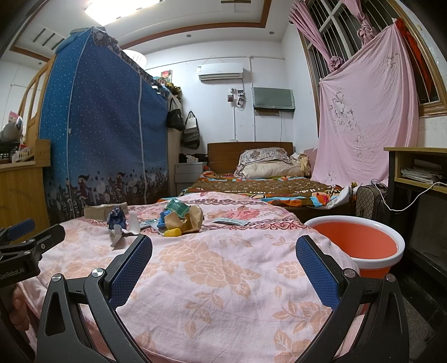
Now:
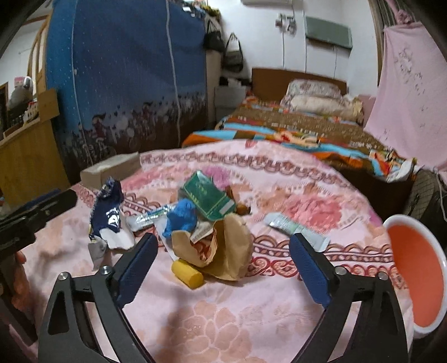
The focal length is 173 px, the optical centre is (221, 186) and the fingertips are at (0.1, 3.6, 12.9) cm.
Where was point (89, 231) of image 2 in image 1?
[107, 228]
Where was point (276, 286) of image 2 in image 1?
[218, 231]
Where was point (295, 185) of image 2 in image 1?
[232, 208]
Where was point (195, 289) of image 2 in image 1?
[178, 236]
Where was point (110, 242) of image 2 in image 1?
[124, 231]
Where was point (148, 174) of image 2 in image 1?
[137, 213]
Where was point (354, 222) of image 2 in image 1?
[268, 214]
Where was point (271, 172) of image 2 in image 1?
[216, 204]
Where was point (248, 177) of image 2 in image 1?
[202, 208]
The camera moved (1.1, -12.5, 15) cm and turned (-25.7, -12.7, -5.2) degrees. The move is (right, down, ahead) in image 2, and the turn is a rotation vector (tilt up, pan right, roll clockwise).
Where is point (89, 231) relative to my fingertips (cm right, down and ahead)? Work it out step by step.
Match in image 1: (107, 228)
Lens distortion: large, but it mostly cancels out here
Corrected for the turn = (107, 228) rotated by (25.7, 12.7, 5.2) degrees = (156, 141)
Shift in y = 141 - 231 = -90 px
Pixels from centre = 141 - 186 = -45 px
Depth = (focal length * move down - pixels from centre * move ahead) / shift = (173 * (-12.5) - (-45) * 15) / (-90) = (-2162.5 - (-675)) / (-90) = -1487.5 / (-90) = 16.5 cm
Right of the camera ≈ -16.7 cm
Down from the camera ≈ 5.7 cm
Offset = (right, down, depth) - fingertips = (-16.7, 5.7, 16.5) - (0.1, 3.6, 12.9) = (-16.8, 2.1, 3.6) cm
Is that point where the fingertips would close? no
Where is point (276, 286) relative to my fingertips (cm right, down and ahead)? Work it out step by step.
Match in image 1: (218, 231)
Lens distortion: too large to triangulate
Estimated depth ≈ 11.0 cm
Right of the camera ≈ 4.2 cm
Down from the camera ≈ 7.6 cm
Offset = (right, down, depth) - fingertips = (4.2, 7.6, 11.0) - (0.1, 3.6, 12.9) = (4.1, 4.0, -1.9) cm
Is that point where the fingertips would close? no
